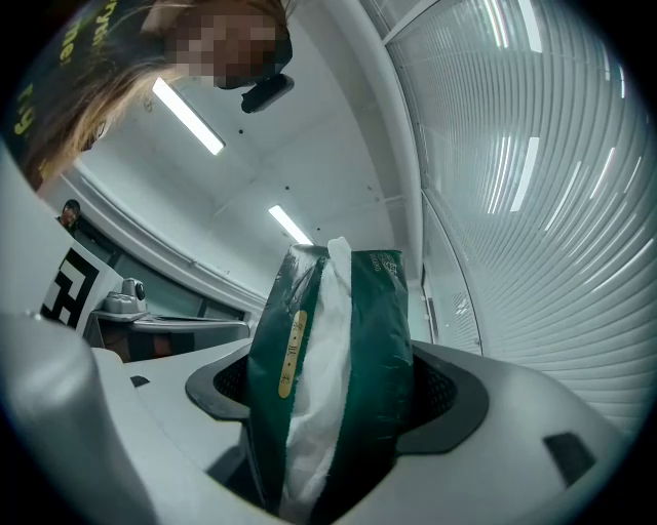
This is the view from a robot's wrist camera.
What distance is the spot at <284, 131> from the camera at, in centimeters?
160cm.

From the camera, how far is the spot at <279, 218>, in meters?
Estimated at 2.07m.

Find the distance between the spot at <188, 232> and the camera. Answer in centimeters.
It's 189cm away.

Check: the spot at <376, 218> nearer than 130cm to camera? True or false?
False.

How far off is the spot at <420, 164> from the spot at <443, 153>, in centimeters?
It's about 40cm.

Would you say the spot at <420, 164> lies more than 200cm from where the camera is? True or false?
False.

